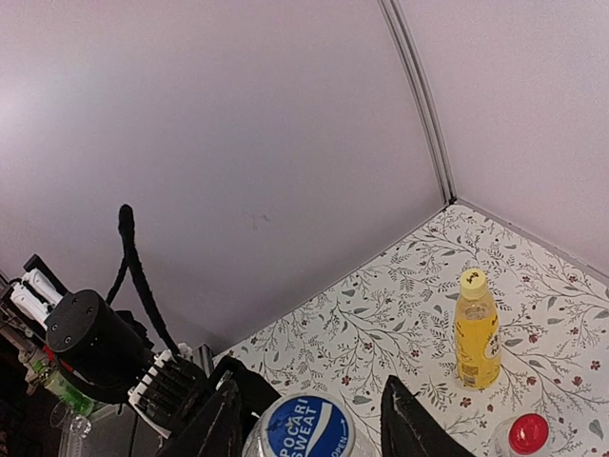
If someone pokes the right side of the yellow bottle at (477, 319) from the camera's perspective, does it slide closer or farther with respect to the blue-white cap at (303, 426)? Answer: Closer.
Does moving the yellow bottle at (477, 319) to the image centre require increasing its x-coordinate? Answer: No.
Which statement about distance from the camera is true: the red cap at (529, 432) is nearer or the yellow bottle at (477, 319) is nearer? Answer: The red cap is nearer.
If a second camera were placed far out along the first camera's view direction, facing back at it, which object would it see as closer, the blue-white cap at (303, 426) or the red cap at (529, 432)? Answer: The red cap.
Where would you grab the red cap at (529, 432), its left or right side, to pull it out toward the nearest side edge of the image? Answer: Right.
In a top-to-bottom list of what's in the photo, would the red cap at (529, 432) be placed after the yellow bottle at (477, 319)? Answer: Yes.
